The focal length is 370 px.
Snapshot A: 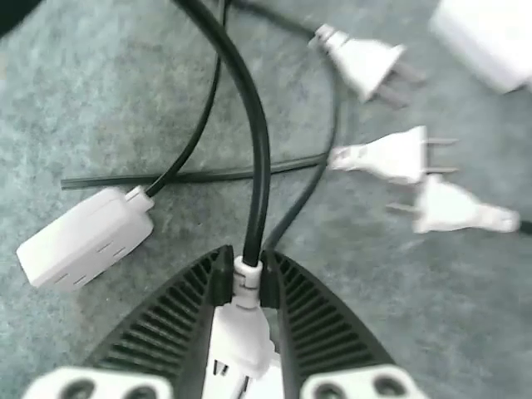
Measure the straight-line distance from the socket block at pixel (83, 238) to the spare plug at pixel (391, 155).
approximately 134 mm
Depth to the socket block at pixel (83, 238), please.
approximately 155 mm
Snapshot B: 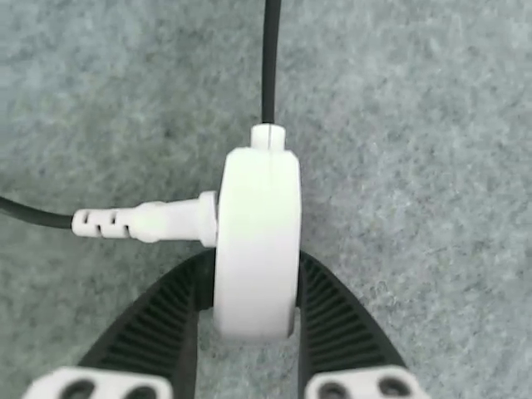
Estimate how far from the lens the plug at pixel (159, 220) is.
approximately 94 mm
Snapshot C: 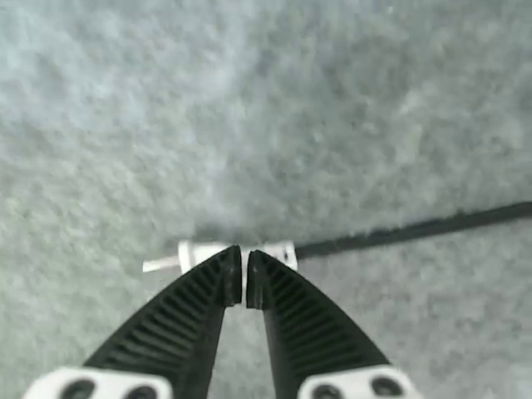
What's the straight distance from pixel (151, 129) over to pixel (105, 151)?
approximately 18 mm
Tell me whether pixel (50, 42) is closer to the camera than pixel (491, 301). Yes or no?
yes
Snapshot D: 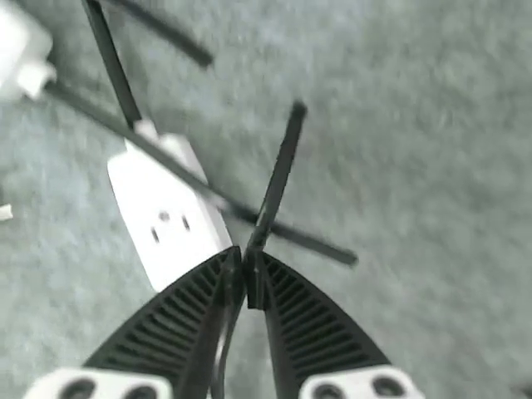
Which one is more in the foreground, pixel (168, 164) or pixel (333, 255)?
pixel (168, 164)
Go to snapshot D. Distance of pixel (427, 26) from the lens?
approximately 139 mm
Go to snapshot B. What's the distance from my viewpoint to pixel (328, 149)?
approximately 119 mm
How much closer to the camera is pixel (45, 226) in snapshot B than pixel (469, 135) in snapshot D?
51 mm
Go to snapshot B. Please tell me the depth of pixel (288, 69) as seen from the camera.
approximately 116 mm
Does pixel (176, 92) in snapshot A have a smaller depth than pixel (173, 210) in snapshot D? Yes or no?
no
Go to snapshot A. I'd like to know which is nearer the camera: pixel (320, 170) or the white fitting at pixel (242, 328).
the white fitting at pixel (242, 328)
